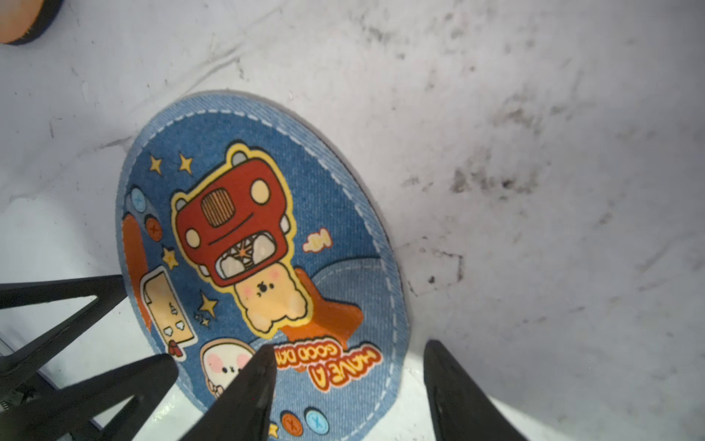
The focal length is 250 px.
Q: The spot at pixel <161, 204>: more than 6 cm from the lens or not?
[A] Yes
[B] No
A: A
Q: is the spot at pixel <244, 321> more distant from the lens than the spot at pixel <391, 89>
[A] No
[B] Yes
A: B
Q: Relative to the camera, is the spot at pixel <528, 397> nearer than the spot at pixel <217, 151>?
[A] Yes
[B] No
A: A
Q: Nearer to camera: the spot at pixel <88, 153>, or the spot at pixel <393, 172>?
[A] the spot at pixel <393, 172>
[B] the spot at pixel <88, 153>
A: A
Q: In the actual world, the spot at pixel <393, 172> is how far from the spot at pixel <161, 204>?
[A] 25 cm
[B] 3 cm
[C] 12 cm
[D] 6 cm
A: C
